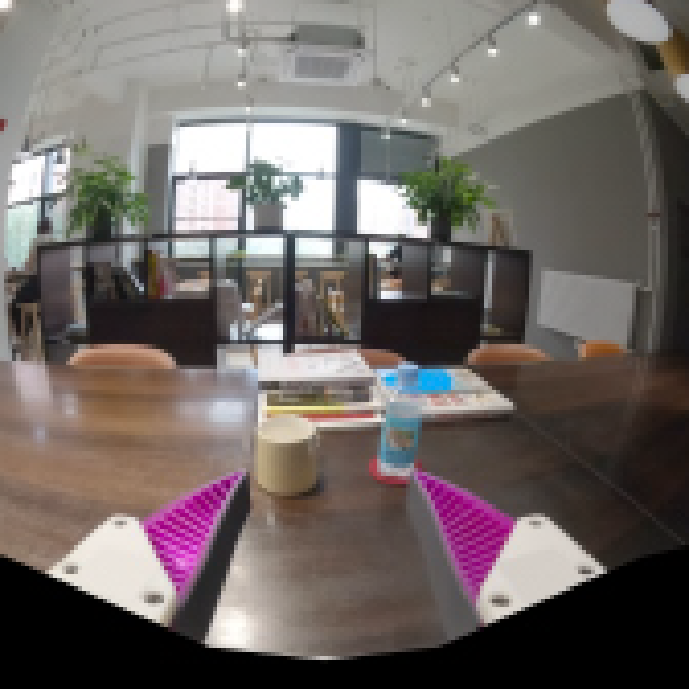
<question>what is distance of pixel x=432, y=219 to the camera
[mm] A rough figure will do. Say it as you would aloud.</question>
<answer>One thousand nine hundred thirty millimetres.</answer>
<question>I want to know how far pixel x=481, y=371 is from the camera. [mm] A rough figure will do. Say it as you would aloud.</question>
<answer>One thousand fifty millimetres.</answer>
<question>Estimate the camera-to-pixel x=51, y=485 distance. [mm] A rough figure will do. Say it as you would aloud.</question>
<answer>Three hundred sixty-seven millimetres.</answer>
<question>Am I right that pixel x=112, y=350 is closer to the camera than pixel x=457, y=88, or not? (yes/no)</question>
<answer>Yes.</answer>
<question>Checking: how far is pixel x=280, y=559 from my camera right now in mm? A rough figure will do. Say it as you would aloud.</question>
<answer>Three hundred forty-five millimetres.</answer>
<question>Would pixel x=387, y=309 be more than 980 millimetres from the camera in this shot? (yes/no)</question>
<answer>Yes.</answer>
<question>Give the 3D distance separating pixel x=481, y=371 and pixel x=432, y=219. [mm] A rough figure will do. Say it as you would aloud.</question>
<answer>One thousand one hundred ninety millimetres.</answer>
